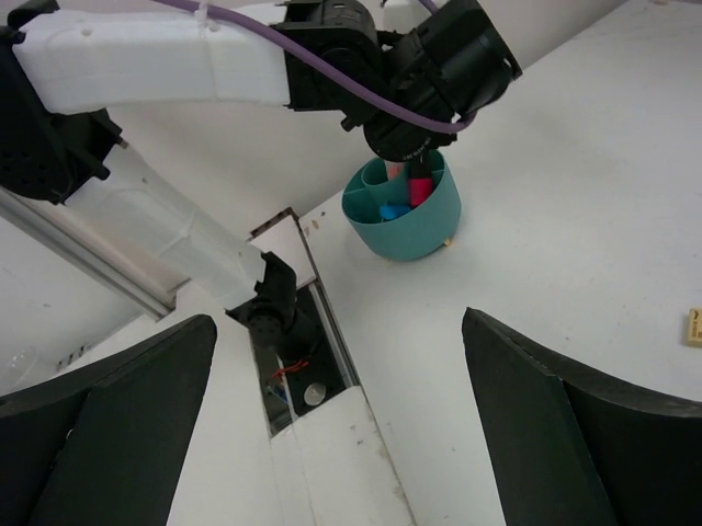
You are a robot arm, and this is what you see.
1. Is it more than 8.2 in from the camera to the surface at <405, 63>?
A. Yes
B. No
A
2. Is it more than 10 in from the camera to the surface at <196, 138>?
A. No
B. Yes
B
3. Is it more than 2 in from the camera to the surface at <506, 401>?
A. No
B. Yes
B
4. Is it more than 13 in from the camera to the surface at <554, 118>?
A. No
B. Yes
B
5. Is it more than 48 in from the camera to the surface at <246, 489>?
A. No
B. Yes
A
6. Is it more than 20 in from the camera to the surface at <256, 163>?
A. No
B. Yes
B
